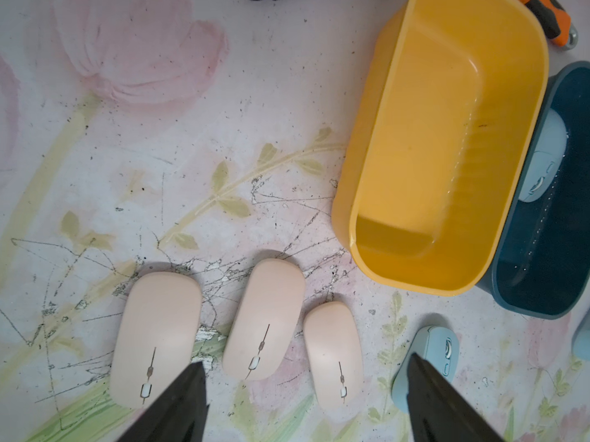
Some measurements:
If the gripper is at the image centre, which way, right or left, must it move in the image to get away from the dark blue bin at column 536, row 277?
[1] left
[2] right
1
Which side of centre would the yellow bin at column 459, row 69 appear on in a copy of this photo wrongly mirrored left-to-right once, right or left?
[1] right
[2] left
2
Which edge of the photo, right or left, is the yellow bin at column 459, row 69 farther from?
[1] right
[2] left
2
